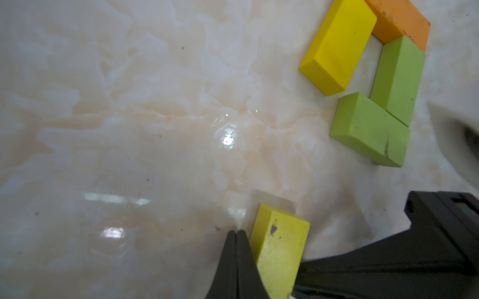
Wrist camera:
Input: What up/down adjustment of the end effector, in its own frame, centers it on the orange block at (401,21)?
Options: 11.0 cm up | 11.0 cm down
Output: 11.0 cm up
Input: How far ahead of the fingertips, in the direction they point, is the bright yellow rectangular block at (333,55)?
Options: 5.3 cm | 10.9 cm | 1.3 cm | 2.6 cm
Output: 5.3 cm
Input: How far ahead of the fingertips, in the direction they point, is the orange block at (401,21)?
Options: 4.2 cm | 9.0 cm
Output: 9.0 cm
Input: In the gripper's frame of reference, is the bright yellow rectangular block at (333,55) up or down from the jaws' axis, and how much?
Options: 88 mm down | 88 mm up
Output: 88 mm up
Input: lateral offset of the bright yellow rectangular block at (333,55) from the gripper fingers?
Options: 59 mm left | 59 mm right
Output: 59 mm right
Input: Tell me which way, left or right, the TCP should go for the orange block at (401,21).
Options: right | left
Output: right
